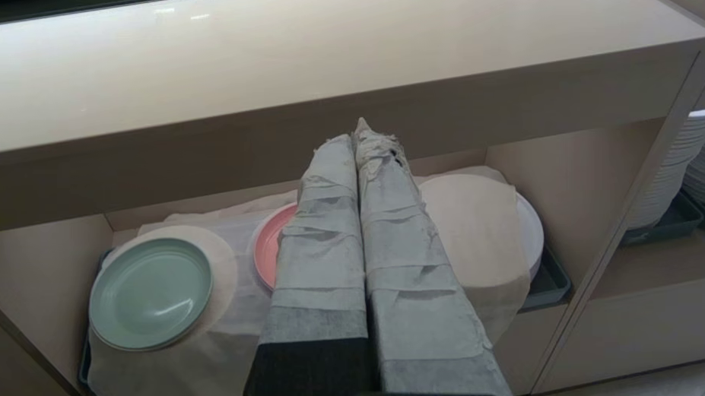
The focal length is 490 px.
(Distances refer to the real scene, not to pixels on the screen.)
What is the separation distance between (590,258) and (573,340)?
24.7 centimetres

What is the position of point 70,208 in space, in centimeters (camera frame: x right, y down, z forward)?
(-26.7, 1.0, 43.8)

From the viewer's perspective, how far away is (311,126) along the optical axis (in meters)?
0.43

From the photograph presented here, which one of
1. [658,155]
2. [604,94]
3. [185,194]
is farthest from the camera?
[658,155]

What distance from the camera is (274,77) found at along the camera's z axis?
0.44 meters

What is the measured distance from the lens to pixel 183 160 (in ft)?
1.40

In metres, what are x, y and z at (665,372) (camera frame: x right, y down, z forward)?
(0.711, 0.397, 1.173)

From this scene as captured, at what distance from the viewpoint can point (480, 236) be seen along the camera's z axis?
84.1cm

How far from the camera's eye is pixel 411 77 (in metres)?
0.43

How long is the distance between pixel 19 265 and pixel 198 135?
1.218 ft

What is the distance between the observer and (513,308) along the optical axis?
0.80 metres

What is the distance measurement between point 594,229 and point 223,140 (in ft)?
1.88

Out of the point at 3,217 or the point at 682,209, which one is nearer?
the point at 3,217

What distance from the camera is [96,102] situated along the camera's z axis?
0.42 metres

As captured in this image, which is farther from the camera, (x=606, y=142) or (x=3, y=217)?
(x=606, y=142)

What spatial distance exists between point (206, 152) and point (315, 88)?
0.11m

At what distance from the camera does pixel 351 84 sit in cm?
42.7

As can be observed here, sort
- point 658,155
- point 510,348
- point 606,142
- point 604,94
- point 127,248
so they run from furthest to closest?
point 510,348 → point 127,248 → point 606,142 → point 658,155 → point 604,94

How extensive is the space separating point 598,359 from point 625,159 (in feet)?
1.85

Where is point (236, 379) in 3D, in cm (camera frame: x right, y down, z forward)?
(-17.9, 27.8, 74.2)

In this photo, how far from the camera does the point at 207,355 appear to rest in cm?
71.7

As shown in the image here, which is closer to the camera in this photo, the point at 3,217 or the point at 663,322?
the point at 3,217

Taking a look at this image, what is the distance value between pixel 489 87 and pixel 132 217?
754 mm
